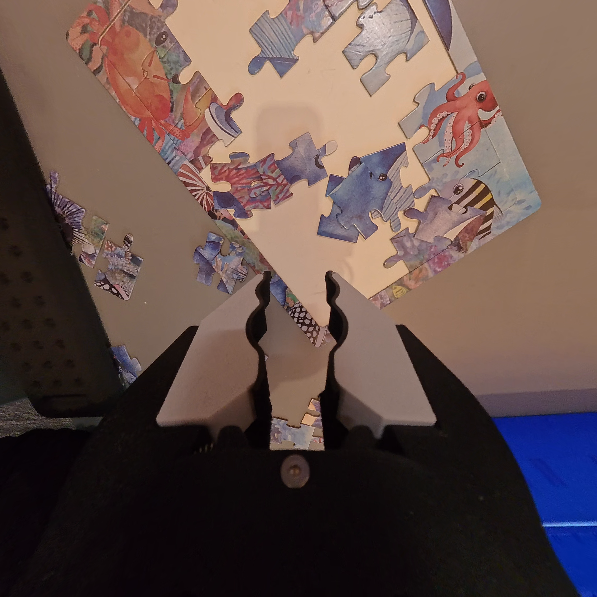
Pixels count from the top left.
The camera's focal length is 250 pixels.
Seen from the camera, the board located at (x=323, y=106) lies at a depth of 183 mm.
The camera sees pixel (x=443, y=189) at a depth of 196 mm.
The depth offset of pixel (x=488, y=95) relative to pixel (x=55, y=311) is -47 mm.
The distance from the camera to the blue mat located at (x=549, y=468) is 198 mm.
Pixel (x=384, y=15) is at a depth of 164 mm.
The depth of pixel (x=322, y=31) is 169 mm.
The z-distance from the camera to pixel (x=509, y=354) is 237 mm.
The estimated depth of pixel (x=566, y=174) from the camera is 188 mm.
